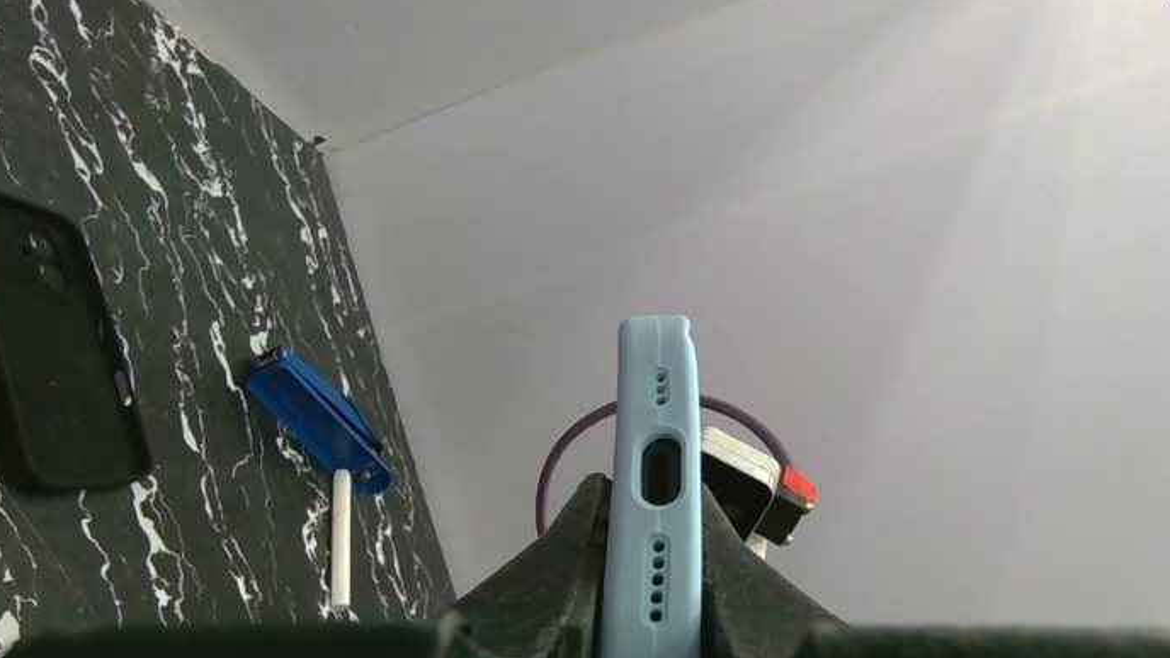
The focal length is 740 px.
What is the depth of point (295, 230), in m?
0.697
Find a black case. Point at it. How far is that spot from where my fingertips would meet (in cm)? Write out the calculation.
Where the fingertips would meet: at (646, 496), depth ≈ 14.9 cm
Black case: at (58, 402), depth ≈ 35.3 cm
Forward = object depth − fingertip depth = 35.3 − 14.9 = 20.4 cm
Right of the fingertips ≈ -28.9 cm
Down from the fingertips ≈ -2.1 cm
Straight-line distance = √(forward² + right² + down²) = √(20.4² + (-28.9)² + (-2.1)²) = 35.4 cm
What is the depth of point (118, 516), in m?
0.369
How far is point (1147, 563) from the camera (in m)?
0.758
